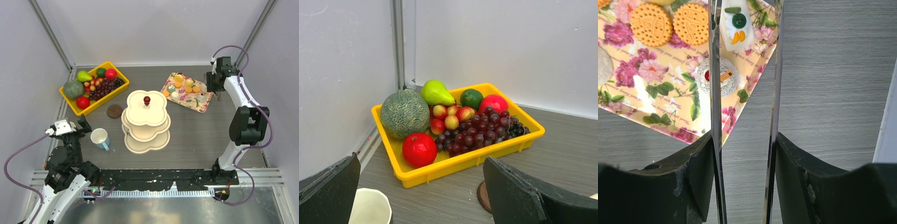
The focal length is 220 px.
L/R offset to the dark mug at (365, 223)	left 0.10 m
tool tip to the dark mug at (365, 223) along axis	0.05 m
